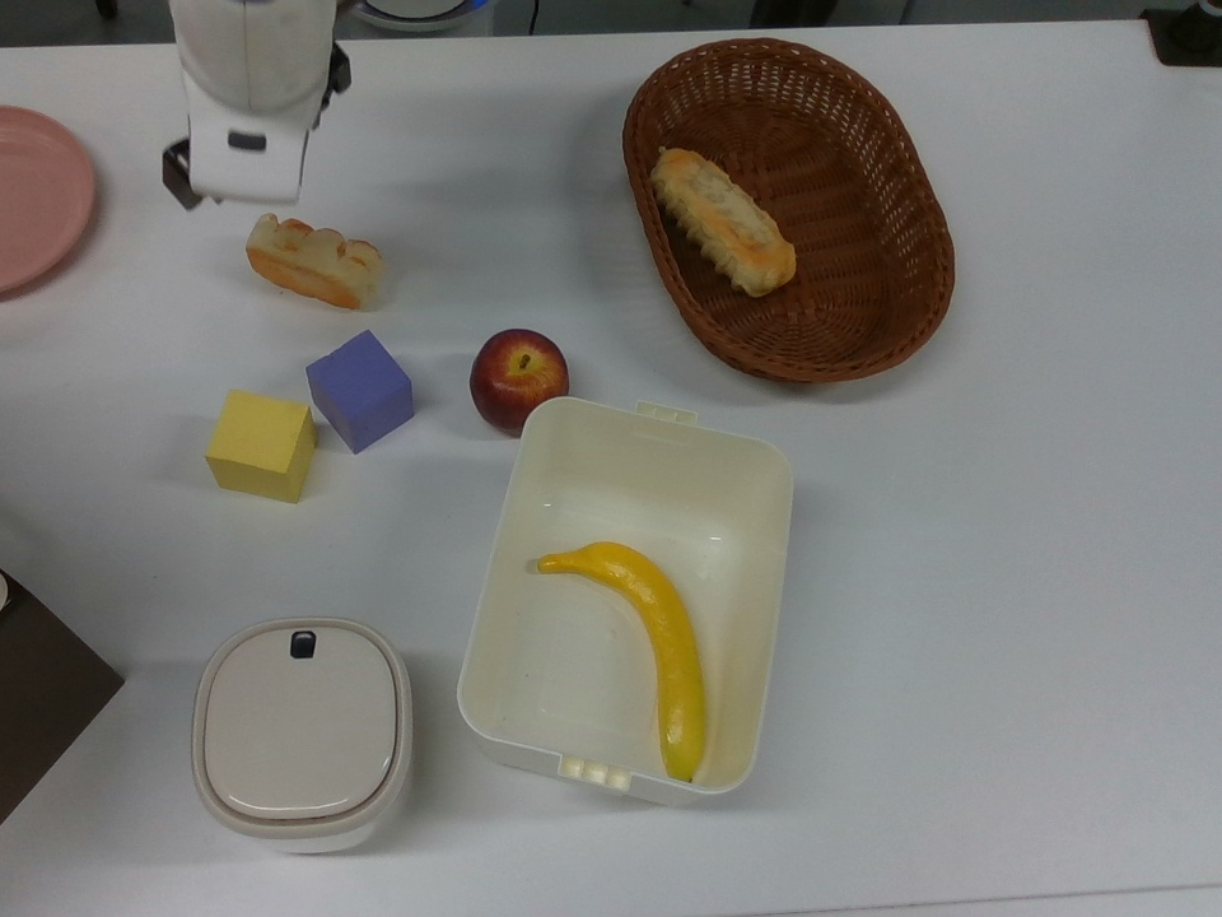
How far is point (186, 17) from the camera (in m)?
0.560
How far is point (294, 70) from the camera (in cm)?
60.6
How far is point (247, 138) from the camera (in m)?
0.658
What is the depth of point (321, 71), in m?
0.646
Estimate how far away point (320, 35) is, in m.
0.588
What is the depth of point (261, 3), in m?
0.534
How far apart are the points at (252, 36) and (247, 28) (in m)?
0.006
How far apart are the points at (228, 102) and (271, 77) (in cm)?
5.3
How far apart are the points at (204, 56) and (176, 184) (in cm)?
21.8
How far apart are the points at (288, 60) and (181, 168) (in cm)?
19.4
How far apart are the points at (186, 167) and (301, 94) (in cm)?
13.7
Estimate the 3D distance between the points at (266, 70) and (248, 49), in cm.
2.8
